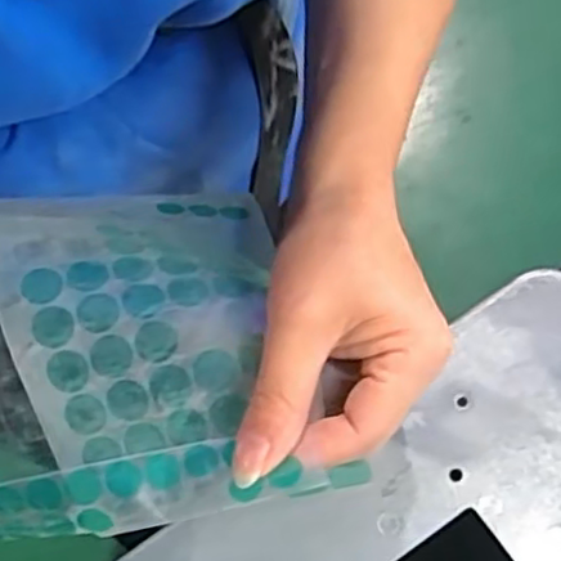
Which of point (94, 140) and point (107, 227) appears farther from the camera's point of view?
point (94, 140)

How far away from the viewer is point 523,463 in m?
0.32

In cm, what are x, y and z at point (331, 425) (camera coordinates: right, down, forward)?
(1.6, 4.7, 27.3)

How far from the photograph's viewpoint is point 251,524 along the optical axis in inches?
12.19

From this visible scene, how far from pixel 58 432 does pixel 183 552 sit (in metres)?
0.06

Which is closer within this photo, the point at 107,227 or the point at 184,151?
the point at 107,227

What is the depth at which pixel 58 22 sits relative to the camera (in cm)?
28.1

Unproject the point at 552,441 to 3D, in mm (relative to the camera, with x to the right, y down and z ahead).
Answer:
(103, 62, 321)

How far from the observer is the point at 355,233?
28.0 centimetres

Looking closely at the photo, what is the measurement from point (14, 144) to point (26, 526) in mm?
175

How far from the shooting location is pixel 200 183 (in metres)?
0.43

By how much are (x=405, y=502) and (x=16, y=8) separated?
0.21 meters

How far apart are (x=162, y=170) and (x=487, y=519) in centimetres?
21.9

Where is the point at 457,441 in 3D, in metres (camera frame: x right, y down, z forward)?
(0.067, 0.062, 0.322)

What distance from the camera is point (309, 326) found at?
0.27 metres

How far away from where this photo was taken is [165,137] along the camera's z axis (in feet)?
1.34

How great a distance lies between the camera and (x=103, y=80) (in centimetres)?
32.6

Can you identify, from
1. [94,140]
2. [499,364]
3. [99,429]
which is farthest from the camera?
[94,140]

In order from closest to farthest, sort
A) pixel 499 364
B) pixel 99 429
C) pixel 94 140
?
1. pixel 99 429
2. pixel 499 364
3. pixel 94 140

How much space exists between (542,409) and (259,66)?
0.709 feet

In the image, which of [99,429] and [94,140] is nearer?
[99,429]

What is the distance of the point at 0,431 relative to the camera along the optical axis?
0.978 feet
